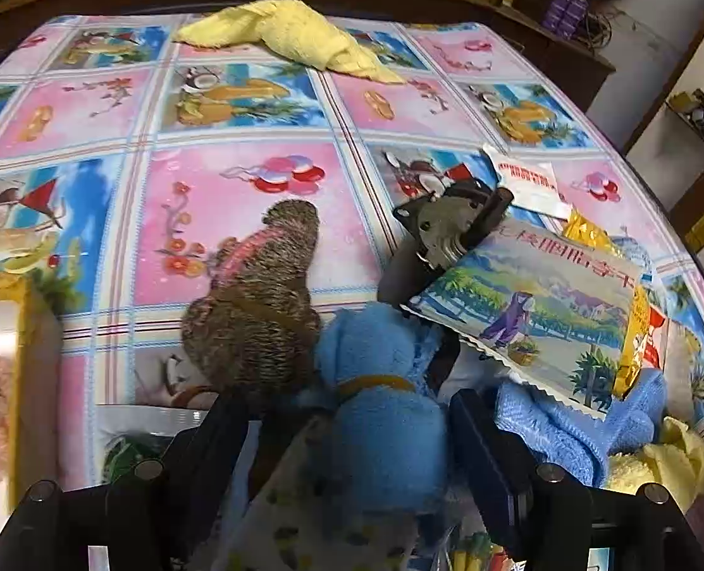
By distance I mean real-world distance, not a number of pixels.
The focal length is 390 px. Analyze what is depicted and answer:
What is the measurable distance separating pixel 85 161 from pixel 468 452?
275 millimetres

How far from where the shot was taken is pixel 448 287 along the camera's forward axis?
12.4cm

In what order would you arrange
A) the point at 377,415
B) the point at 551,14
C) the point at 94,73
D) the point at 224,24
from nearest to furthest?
the point at 377,415 < the point at 94,73 < the point at 224,24 < the point at 551,14

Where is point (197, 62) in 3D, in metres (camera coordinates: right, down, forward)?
(-0.149, -0.219, 0.313)

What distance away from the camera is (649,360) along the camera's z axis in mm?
173

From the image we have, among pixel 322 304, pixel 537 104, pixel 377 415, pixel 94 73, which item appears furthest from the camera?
pixel 537 104

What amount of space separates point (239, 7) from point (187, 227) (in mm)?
272

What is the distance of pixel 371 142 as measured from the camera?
0.909ft

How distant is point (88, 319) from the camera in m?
0.154

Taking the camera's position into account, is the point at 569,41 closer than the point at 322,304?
No

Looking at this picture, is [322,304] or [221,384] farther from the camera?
[322,304]

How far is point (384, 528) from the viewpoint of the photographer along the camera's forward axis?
10.5 centimetres

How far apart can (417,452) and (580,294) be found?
0.072m

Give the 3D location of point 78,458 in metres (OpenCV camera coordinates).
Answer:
(-0.112, 0.069, 0.118)

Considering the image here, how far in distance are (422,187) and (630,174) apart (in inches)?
10.96

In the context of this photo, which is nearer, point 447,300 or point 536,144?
point 447,300

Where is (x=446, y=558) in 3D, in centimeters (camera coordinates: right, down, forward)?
(3.2, 9.1, 10.5)

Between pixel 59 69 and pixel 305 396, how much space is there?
0.410 metres

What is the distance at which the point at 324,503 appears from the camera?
0.103m

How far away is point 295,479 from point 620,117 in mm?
1765

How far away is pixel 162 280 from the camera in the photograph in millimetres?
175

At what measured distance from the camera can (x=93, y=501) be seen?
6.1 cm

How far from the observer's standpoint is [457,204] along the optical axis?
17.0 centimetres
